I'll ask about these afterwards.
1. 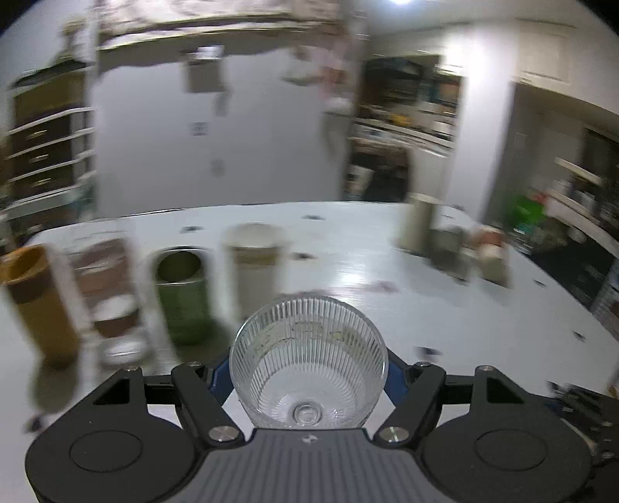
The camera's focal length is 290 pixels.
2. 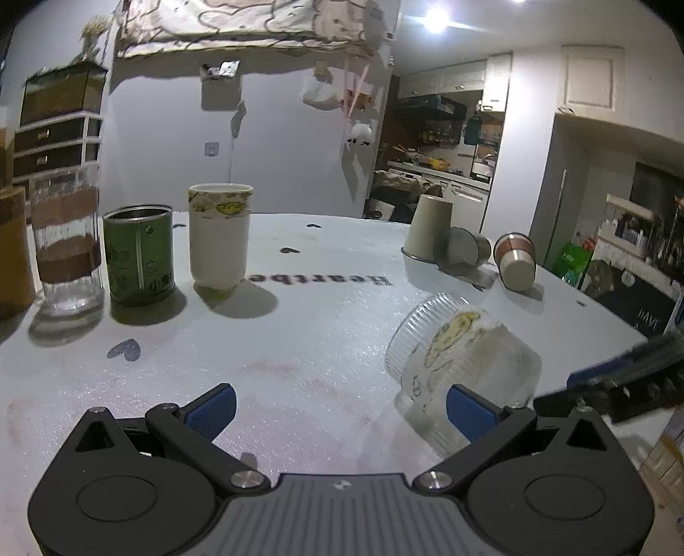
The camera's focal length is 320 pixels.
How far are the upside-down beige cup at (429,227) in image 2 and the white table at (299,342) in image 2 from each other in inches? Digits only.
12.9
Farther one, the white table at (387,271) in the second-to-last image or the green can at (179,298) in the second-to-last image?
white table
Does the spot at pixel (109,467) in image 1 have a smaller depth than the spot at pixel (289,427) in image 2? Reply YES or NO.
YES.
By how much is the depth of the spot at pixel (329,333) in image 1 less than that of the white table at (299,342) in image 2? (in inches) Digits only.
4.2
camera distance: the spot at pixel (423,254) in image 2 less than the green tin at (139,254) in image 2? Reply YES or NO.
NO.
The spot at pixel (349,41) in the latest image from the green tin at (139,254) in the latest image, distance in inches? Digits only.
46.7
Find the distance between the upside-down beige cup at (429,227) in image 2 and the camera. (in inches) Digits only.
18.8
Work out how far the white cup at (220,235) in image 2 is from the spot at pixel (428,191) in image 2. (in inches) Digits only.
54.7
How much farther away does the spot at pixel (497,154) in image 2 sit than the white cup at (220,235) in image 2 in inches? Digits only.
64.4
